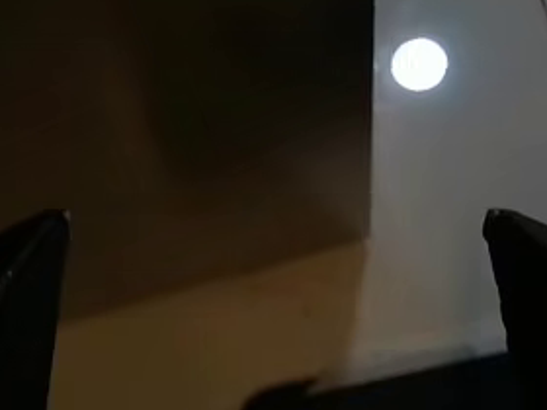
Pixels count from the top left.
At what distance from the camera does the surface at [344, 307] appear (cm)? 73.8
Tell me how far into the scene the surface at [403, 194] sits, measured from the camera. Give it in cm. 75.0
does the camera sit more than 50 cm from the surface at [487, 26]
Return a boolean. True
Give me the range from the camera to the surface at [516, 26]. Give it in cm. 78.3
